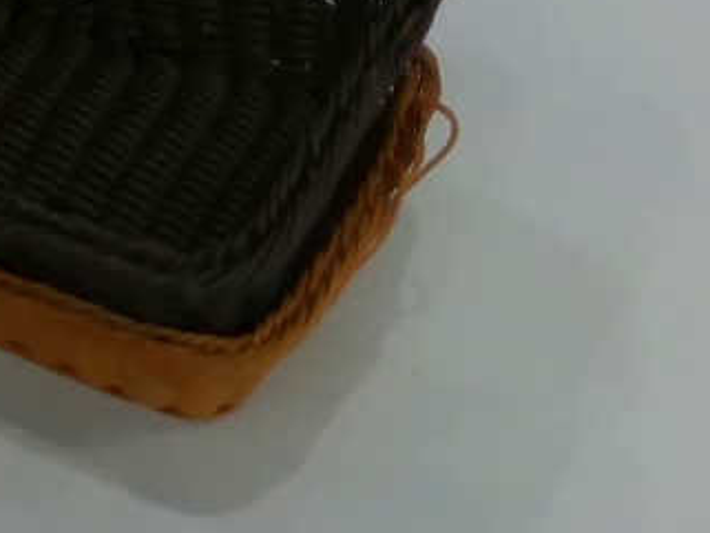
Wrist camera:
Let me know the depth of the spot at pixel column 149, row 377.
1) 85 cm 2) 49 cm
2
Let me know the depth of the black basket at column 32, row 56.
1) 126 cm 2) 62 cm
2
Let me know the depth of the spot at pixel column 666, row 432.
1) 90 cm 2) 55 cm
2
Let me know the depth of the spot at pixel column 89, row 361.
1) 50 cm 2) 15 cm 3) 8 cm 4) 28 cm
1
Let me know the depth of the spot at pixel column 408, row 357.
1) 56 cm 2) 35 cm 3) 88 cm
1
